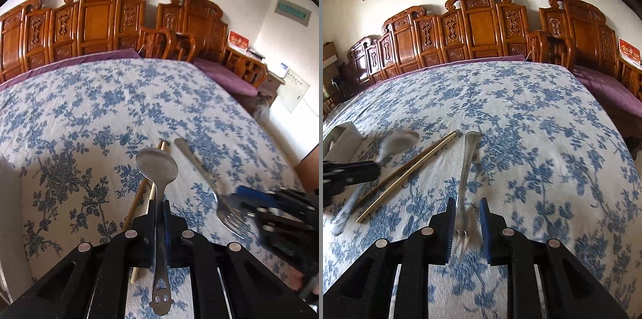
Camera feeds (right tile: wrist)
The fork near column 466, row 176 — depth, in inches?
6.7 in
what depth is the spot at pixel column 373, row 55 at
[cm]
99.2 cm
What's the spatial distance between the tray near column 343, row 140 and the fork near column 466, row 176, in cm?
26.2 cm
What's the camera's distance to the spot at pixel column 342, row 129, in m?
0.247 m
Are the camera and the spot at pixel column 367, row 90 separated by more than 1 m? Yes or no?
no
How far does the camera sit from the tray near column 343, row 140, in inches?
7.9 in
